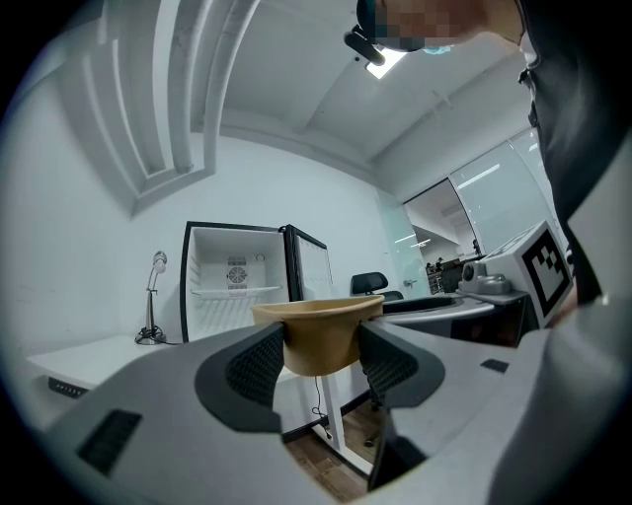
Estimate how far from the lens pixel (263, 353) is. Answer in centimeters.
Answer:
Somewhere near 6.7 centimeters.
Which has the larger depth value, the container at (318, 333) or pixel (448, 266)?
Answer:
Pixel (448, 266) lies farther out.
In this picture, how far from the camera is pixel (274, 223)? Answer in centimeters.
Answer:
106.8 centimeters, roughly.
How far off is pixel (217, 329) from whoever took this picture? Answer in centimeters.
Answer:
It's about 56.2 centimeters away.
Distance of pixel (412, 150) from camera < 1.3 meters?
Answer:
no
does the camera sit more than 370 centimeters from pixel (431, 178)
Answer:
no
